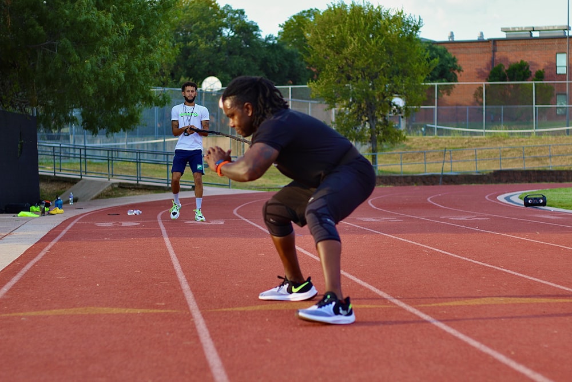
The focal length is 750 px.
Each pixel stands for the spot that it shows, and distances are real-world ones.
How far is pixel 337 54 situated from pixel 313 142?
29.3m

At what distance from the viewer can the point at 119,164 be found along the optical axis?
30.6 m

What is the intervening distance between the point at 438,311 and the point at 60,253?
495 centimetres

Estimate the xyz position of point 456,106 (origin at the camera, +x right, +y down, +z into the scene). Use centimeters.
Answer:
(1052, -520, 4650)

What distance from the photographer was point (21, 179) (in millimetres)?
15398

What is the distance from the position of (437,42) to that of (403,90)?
136ft

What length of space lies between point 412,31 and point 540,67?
123ft

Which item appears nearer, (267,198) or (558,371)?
(558,371)

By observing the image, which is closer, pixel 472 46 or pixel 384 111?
pixel 384 111

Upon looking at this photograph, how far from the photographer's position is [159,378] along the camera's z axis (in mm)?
3814

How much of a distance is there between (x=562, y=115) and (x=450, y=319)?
144 ft

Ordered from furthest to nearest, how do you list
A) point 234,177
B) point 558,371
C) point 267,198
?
point 267,198, point 234,177, point 558,371

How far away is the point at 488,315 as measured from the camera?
5289mm

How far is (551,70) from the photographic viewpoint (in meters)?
66.1

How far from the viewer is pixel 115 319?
5.22 metres

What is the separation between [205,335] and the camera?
471cm

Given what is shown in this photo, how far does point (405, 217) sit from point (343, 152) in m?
9.41

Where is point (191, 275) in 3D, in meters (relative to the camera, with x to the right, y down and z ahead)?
(-0.89, 0.79, 7.09)

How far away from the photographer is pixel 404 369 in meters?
3.93

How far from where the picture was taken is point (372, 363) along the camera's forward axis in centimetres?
405

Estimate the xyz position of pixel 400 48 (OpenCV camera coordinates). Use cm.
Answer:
(506, -632, 3334)

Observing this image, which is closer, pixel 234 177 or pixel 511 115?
pixel 234 177

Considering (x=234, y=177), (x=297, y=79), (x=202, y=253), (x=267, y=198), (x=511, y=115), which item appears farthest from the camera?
(x=297, y=79)
